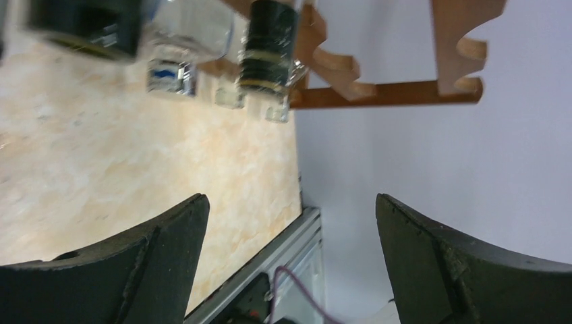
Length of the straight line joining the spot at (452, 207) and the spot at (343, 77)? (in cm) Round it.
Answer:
33 cm.
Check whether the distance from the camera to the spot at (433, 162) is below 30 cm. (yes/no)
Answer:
No.
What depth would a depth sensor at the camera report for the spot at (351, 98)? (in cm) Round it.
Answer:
38 cm.
